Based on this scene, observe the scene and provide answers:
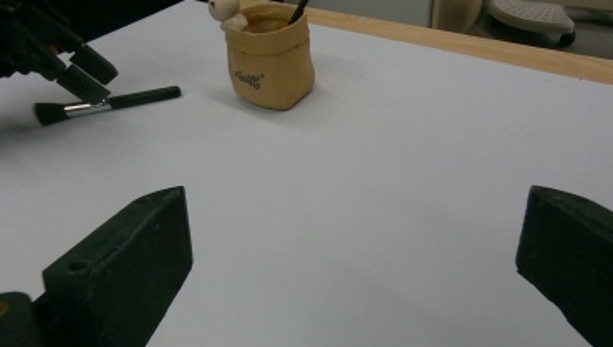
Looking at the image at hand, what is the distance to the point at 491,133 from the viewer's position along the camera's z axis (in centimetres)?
29.1

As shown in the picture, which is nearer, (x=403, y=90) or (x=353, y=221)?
(x=353, y=221)

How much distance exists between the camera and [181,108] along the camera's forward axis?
376mm

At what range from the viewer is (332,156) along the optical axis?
0.962 feet

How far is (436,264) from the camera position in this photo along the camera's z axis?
21.1 cm

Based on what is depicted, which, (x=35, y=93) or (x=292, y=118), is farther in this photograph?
(x=35, y=93)

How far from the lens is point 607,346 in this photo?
0.220 feet

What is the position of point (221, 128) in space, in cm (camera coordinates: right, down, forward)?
(-8.0, -4.2, 34.2)

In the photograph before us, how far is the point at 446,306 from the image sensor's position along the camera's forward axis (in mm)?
192

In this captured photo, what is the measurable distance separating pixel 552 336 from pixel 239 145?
25.6 cm

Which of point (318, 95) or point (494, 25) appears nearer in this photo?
point (318, 95)

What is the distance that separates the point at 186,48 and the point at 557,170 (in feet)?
1.467

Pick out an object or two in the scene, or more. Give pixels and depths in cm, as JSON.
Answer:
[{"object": "brush", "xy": [106, 103], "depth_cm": 38.8}]

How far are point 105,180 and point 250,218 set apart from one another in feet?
0.465

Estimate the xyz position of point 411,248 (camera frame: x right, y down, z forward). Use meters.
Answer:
(0.066, 0.047, 0.222)

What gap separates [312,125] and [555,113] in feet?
0.693

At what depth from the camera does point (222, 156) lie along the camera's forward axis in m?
0.310

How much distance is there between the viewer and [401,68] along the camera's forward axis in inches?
15.13
